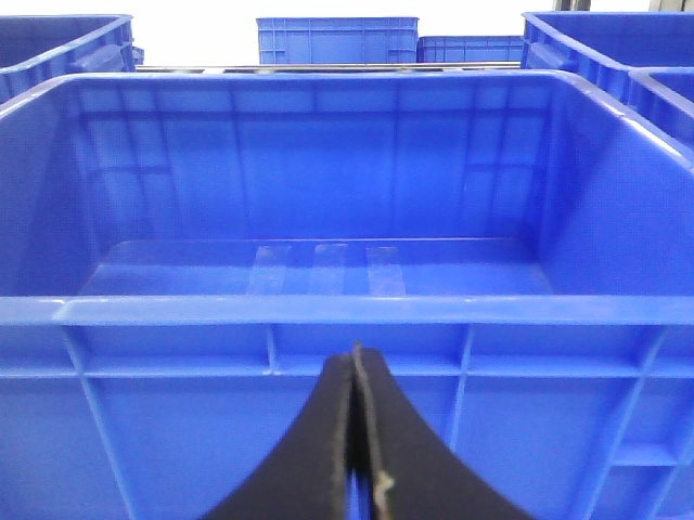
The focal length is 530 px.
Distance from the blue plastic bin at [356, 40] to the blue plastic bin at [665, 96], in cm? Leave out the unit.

111.6

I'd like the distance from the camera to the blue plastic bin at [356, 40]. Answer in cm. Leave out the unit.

139.2

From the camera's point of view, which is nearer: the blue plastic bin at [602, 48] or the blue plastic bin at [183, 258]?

blue plastic bin at [183, 258]

